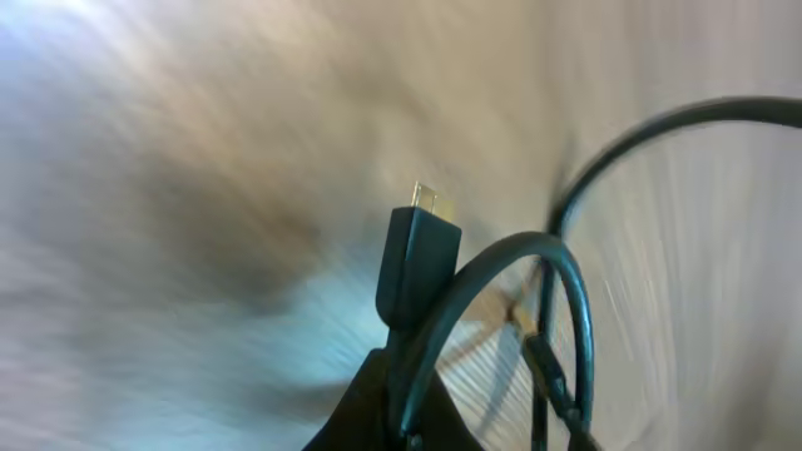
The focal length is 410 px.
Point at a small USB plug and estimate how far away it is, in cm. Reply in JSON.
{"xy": [421, 246], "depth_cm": 8.1}
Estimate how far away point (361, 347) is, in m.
0.126
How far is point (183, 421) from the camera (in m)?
0.101
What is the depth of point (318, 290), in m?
0.111
